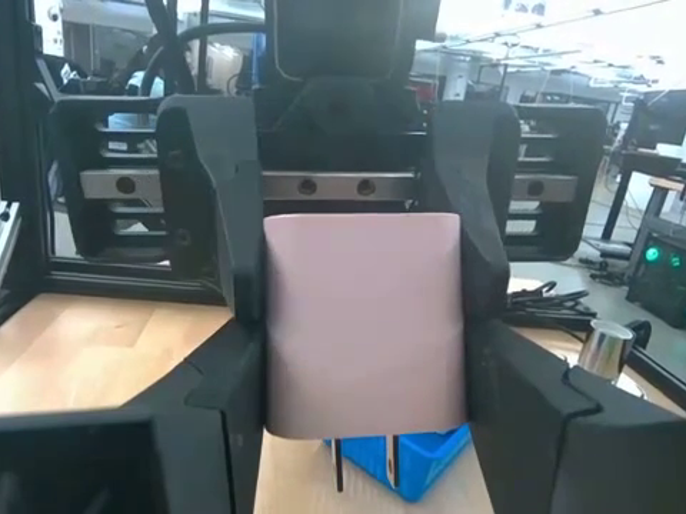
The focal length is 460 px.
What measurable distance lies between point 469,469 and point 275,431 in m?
0.33

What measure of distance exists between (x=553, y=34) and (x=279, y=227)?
16.828 feet

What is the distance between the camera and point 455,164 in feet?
0.44

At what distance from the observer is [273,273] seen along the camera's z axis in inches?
3.53

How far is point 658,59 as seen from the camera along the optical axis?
4.12m

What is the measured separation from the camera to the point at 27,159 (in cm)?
49.0

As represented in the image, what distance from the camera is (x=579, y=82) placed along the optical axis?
172.21 inches

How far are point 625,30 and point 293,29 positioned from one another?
200.47 inches

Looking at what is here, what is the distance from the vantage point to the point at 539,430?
6.9 centimetres

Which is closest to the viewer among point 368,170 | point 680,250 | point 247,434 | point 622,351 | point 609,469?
point 609,469

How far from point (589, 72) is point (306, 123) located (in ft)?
16.53

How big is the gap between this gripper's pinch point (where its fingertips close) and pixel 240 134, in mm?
70

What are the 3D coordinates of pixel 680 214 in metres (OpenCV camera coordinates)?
(2.654, -0.331, 3.658)

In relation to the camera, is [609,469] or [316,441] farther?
[316,441]

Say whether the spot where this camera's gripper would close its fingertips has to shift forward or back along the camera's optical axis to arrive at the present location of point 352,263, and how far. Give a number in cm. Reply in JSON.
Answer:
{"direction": "back", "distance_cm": 2.0}

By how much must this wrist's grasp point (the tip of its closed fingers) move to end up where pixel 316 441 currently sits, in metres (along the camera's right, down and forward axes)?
(-0.029, 0.131, 0.263)

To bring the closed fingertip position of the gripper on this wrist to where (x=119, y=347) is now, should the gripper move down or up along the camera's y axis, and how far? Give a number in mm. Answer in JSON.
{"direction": "down", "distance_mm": 73}

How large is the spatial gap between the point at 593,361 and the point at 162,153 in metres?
0.48

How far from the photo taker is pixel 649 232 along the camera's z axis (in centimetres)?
346.9

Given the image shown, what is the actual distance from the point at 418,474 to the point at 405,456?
1.6 centimetres

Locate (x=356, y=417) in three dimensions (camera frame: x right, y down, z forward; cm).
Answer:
(0.3, 3.1, 8.9)

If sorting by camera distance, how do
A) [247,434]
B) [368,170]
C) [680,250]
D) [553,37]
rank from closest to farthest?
[247,434] → [368,170] → [680,250] → [553,37]

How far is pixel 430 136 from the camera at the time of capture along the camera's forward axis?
0.467 ft

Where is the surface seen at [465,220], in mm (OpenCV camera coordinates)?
(28, -8, 107)

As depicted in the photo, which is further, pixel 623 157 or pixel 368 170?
pixel 623 157

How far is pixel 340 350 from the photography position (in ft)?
0.29

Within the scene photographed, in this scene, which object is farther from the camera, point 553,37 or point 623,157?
point 553,37
